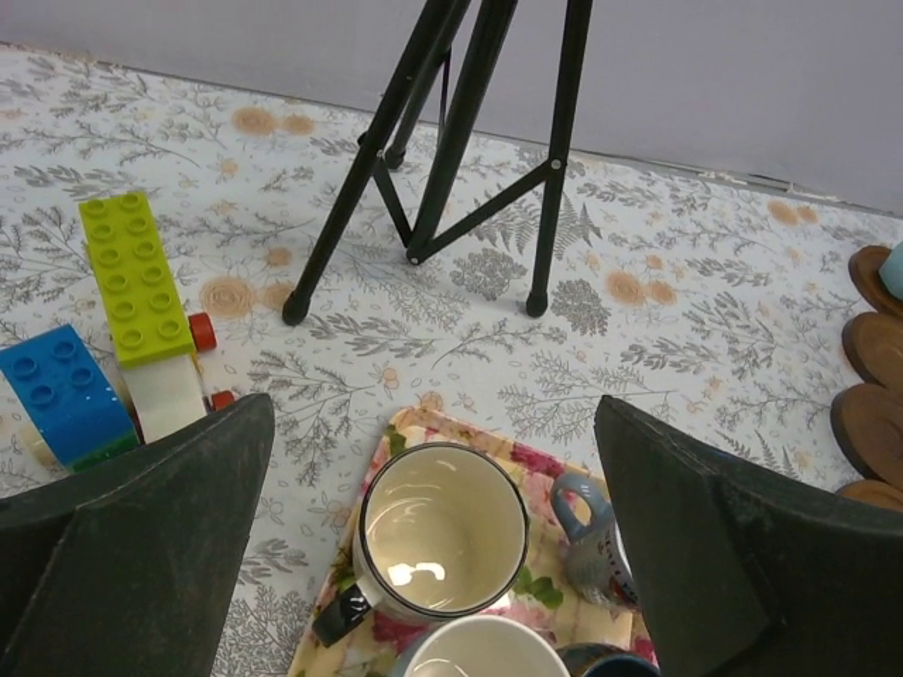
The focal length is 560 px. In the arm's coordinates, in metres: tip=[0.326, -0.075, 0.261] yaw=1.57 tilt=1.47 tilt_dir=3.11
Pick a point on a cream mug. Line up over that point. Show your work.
Cream mug: pixel (440, 529)
Where the gripper would land: (349, 554)
Error right in the image ≈ 0.065 m
Error up in the image ≈ 0.033 m
Image right, in the arm's axes = (cos(yaw), sin(yaw)) = (cos(1.57), sin(1.57)) = (0.001, 1.000)
Image up, in the arm's axes = (-sin(yaw), cos(yaw)) = (-1.000, 0.001)
Move = error right × image right + error up × image up = 0.065 × (0.001, 1.000) + 0.033 × (-1.000, 0.001) = (-0.033, 0.065) m
Target = tip + move = (0.326, -0.075) + (-0.033, 0.065) = (0.293, -0.010) m
Length of the move = √((-0.033)² + 0.065²) = 0.073 m
Lined up before moving (within 0.02 m)? 0.073 ≥ 0.02, so no
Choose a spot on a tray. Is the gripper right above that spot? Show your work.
Tray: pixel (543, 602)
Where the gripper would land: (349, 554)
Error right in the image ≈ 0.136 m
Error up in the image ≈ -0.008 m
Image right, in the arm's axes = (cos(yaw), sin(yaw)) = (cos(1.57), sin(1.57)) = (0.001, 1.000)
Image up, in the arm's axes = (-sin(yaw), cos(yaw)) = (-1.000, 0.001)
Move = error right × image right + error up × image up = 0.136 × (0.001, 1.000) + (-0.008) × (-1.000, 0.001) = (0.008, 0.136) m
Target = tip + move = (0.326, -0.075) + (0.008, 0.136) = (0.334, 0.061) m
Length of the move = √(0.008² + 0.136²) = 0.136 m
Lined up (within 0.02 m)? 0.136 ≥ 0.02, so no
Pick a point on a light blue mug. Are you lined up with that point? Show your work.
Light blue mug: pixel (597, 567)
Where the gripper would land: (349, 554)
Error right in the image ≈ 0.145 m
Error up in the image ≈ 0.003 m
Image right, in the arm's axes = (cos(yaw), sin(yaw)) = (cos(1.57), sin(1.57)) = (0.001, 1.000)
Image up, in the arm's axes = (-sin(yaw), cos(yaw)) = (-1.000, 0.001)
Move = error right × image right + error up × image up = 0.145 × (0.001, 1.000) + 0.003 × (-1.000, 0.001) = (-0.003, 0.145) m
Target = tip + move = (0.326, -0.075) + (-0.003, 0.145) = (0.323, 0.070) m
Length of the move = √((-0.003)² + 0.145²) = 0.145 m
Lined up (within 0.02 m)? 0.145 ≥ 0.02, so no
